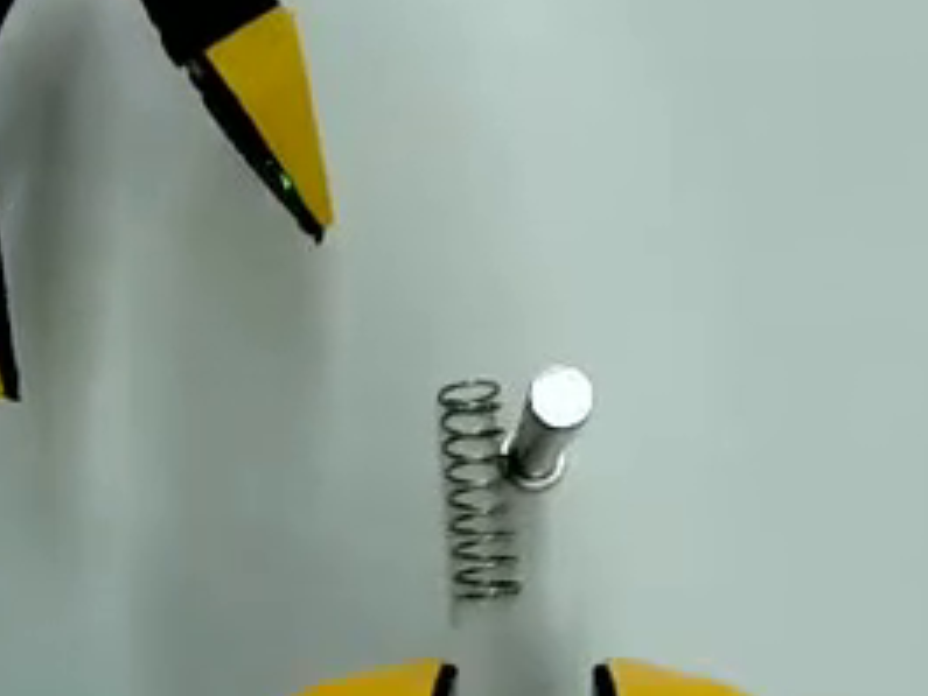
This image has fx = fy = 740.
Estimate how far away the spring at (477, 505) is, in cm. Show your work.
True size ≈ 5.5 cm
Endpoints: (464, 384), (488, 599)
Size in the image = sqrt((488 - 464)^2 + (599 - 384)^2) = 216 px
Distance = focal length * true size / size in the image = 740 * 5.5 / 216 = 18.8 cm
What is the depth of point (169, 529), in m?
0.17
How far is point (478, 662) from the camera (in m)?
0.16
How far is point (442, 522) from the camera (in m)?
0.17
